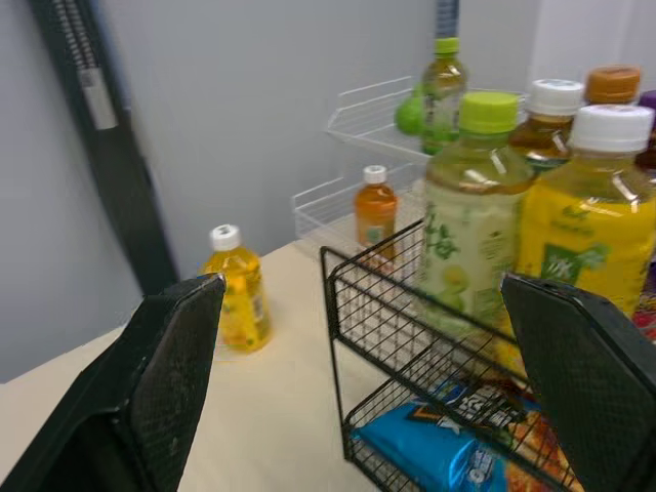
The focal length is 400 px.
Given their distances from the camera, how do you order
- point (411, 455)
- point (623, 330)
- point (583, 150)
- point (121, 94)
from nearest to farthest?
point (623, 330)
point (583, 150)
point (411, 455)
point (121, 94)

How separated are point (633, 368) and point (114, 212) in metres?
0.677

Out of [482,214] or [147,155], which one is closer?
[482,214]

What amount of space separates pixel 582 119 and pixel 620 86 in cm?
9.0

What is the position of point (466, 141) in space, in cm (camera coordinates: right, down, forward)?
(7.6, -5.9, 22.7)

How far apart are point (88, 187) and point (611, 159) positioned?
2.110 feet

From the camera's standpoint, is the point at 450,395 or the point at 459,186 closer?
the point at 459,186

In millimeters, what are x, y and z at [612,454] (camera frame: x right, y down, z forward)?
(46, 34, 66)

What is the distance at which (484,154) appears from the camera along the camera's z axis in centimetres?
22.3

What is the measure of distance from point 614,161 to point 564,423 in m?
0.169

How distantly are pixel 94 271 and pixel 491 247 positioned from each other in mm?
631

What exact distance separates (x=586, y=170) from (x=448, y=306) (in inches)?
4.16

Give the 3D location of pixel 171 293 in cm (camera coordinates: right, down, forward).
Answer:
(-3.2, 1.0, 8.1)

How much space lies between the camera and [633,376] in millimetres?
61

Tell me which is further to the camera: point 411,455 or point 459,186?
point 411,455

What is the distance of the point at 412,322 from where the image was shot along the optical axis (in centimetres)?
26.2

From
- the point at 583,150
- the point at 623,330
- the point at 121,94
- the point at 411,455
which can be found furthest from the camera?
the point at 121,94

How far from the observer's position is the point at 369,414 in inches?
14.72

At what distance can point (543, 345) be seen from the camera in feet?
0.277

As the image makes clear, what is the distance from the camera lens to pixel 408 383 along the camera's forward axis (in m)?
0.243

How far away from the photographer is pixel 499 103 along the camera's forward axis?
0.209 meters

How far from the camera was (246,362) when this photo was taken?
0.478m

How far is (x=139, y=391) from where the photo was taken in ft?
0.193
